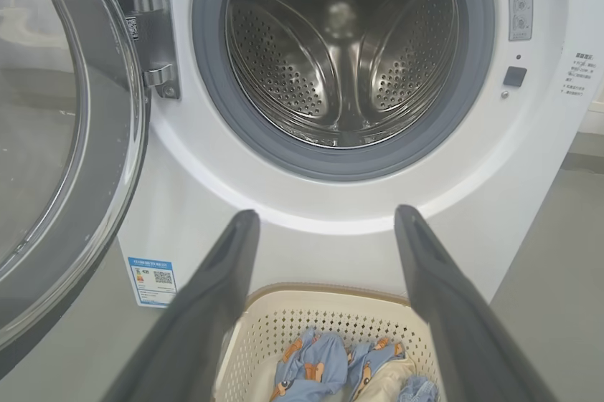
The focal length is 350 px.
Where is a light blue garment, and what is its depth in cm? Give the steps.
Position in the image: (312, 368)
Edges: (276, 370), (342, 385)
Size in pixels = sqrt((342 - 276)^2 + (385 - 370)^2) = 68 px
Actual size: about 9.3 cm
Distance from the camera = focal length * actual size / size in pixels = 350 * 9.3 / 68 = 47.9 cm
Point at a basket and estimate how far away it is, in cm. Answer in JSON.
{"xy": [366, 318], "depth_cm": 55.0}
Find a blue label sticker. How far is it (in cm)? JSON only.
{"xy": [153, 271], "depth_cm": 55.3}
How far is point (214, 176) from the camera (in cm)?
48.0
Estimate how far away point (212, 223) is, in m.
0.500
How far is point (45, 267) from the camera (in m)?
0.242
